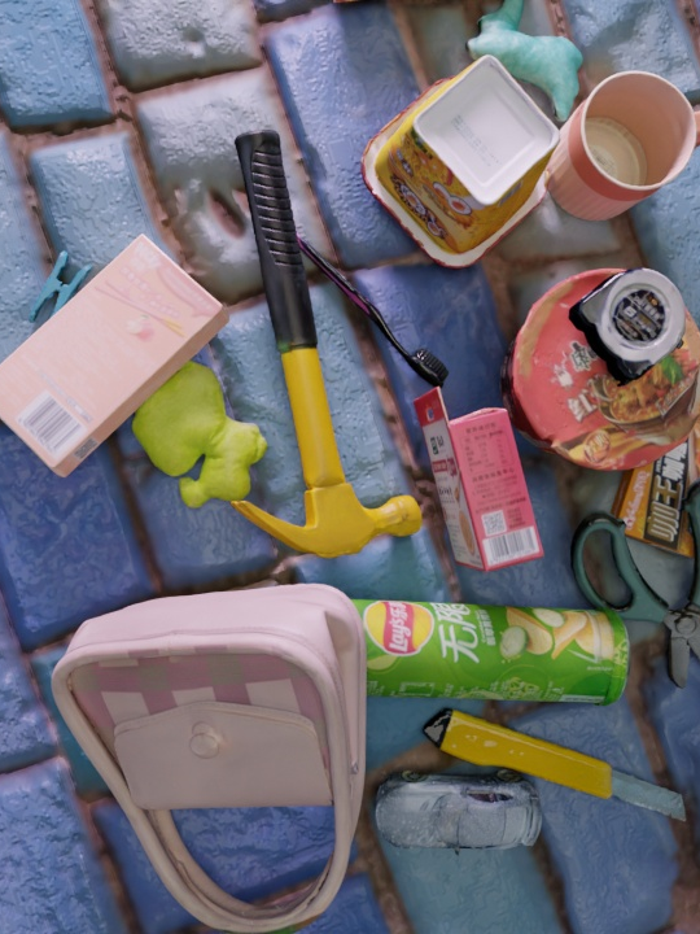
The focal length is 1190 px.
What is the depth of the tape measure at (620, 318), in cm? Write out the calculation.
Opposite edges: (593, 351), (677, 287)
True size across the view: about 6.9 cm
Size in the image = sqrt((677 - 593)^2 + (351 - 287)^2) = 106 px
Distance from the camera = focal length * true size / size in the image = 1190 * 6.9 / 106 = 77.5 cm
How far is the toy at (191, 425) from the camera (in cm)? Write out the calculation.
Opposite edges: (159, 387), (246, 496)
True size across the view: about 9.7 cm
Size in the image = sqrt((246 - 159)^2 + (496 - 387)^2) = 139 px
Distance from the camera = focal length * true size / size in the image = 1190 * 9.7 / 139 = 83.0 cm
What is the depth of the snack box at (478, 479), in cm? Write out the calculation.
Opposite edges: (440, 387), (488, 571)
True size across the view: about 13.3 cm
Size in the image = sqrt((488 - 440)^2 + (571 - 387)^2) = 190 px
Distance from the camera = focal length * true size / size in the image = 1190 * 13.3 / 190 = 83.3 cm
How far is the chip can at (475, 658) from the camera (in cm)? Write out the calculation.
Opposite edges: (365, 647), (629, 656)
True size across the view: about 18.8 cm
Size in the image = sqrt((629 - 365)^2 + (656 - 647)^2) = 264 px
Distance from the camera = focal length * true size / size in the image = 1190 * 18.8 / 264 = 84.7 cm
